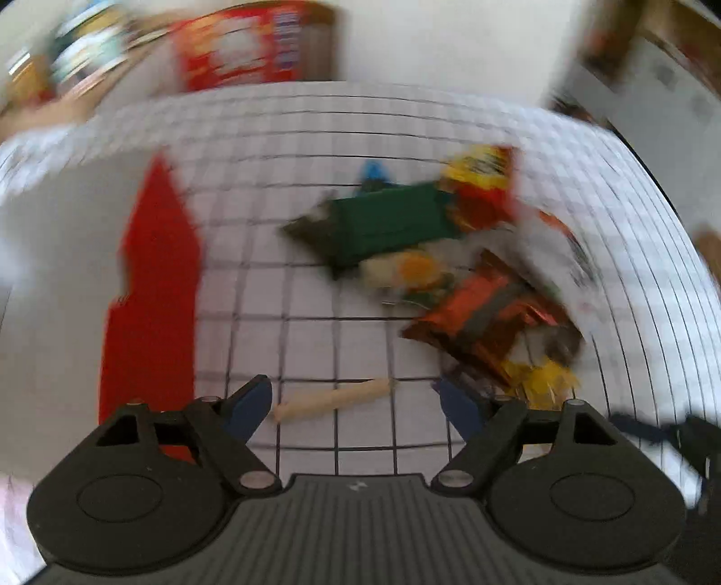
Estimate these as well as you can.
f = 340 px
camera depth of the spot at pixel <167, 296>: 19.1 cm
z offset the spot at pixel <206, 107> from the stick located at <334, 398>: 16.7 cm
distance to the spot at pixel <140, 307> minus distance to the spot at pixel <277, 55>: -58.1 cm
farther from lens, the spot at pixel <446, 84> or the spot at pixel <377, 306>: the spot at pixel <446, 84>
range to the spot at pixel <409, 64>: 90.3 cm
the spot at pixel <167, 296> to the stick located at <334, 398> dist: 12.8 cm
